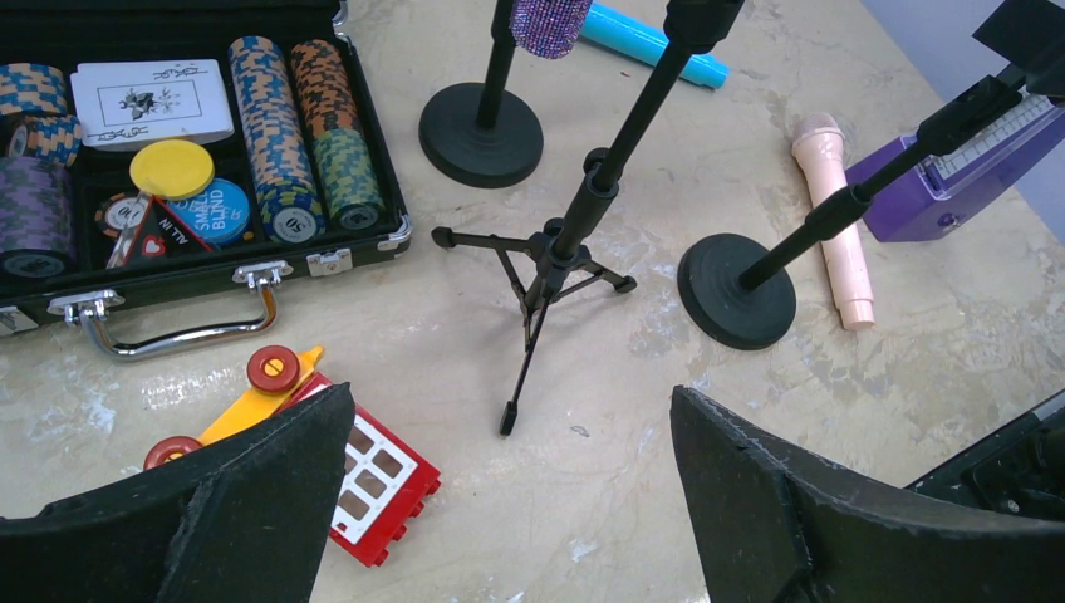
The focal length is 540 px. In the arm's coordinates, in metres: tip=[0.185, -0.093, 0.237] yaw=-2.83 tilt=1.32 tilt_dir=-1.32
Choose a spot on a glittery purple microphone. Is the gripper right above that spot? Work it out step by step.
Glittery purple microphone: at (549, 43)
Where the gripper would land: (440, 501)
Offset right in the picture ≈ 0.023 m
Offset up in the picture ≈ 0.207 m
Picture right, in the arm's axes = (cos(yaw), sin(yaw)) = (cos(-2.83), sin(-2.83)) = (-0.952, -0.307)
Picture up, in the arm's axes = (-sin(yaw), cos(yaw)) = (0.307, -0.952)
Move = offset right × picture right + offset up × picture up = 0.023 × (-0.952, -0.307) + 0.207 × (0.307, -0.952) = (0.042, -0.204) m
Target = tip + move = (0.185, -0.093) + (0.042, -0.204) = (0.227, -0.297) m
Distance to move = √(0.042² + (-0.204)²) = 0.208 m
Lined up (within 0.02 m)? 0.208 ≥ 0.02, so no
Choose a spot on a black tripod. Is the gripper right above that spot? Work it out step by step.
Black tripod: at (693, 25)
Where the gripper would land: (440, 501)
Offset right in the picture ≈ 0.055 m
Offset up in the picture ≈ 0.128 m
Picture right, in the arm's axes = (cos(yaw), sin(yaw)) = (cos(-2.83), sin(-2.83)) = (-0.952, -0.307)
Picture up, in the arm's axes = (-sin(yaw), cos(yaw)) = (0.307, -0.952)
Move = offset right × picture right + offset up × picture up = 0.055 × (-0.952, -0.307) + 0.128 × (0.307, -0.952) = (-0.013, -0.139) m
Target = tip + move = (0.185, -0.093) + (-0.013, -0.139) = (0.172, -0.232) m
Distance to move = √((-0.013)² + (-0.139)²) = 0.140 m
Lined up (within 0.02 m)? 0.140 ≥ 0.02, so no
